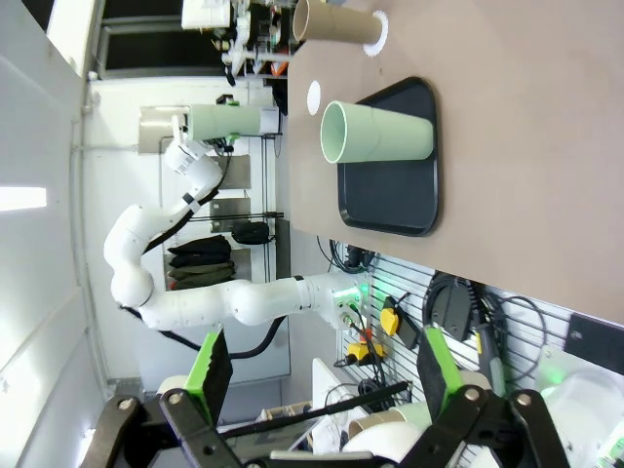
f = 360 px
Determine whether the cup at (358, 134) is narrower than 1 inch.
no
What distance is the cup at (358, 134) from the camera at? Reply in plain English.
Maybe 18 inches.
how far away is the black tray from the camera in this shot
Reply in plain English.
The camera is 26 inches from the black tray.
